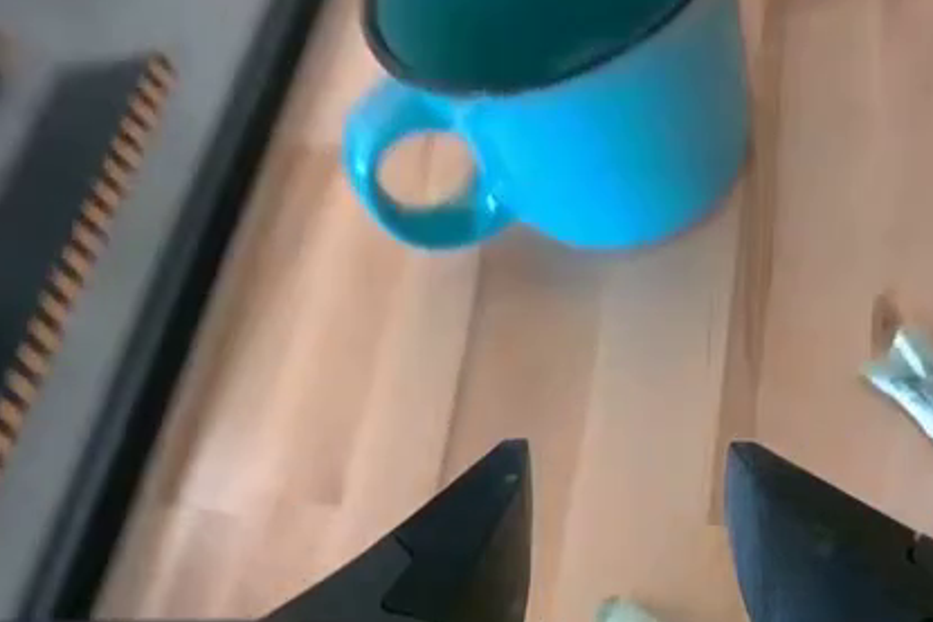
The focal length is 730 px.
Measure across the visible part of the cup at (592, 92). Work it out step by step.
Physical span ≈ 11.8 cm
Opposite edges: (369, 92), (747, 92)
Span in the image = 747 − 369 = 378 px
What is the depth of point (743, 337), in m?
0.238
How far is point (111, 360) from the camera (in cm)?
32.4
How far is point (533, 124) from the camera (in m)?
0.196
